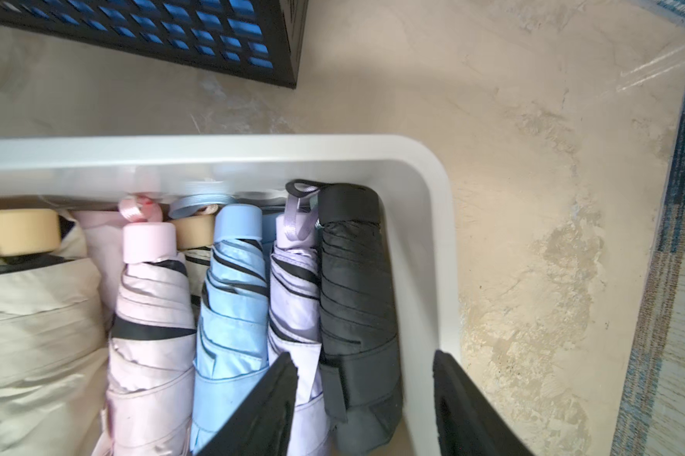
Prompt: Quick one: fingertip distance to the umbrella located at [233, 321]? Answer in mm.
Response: 113

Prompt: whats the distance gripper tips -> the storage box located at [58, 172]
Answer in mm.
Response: 151

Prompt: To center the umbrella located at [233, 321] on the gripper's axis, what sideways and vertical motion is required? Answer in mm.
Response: left by 87; down by 40

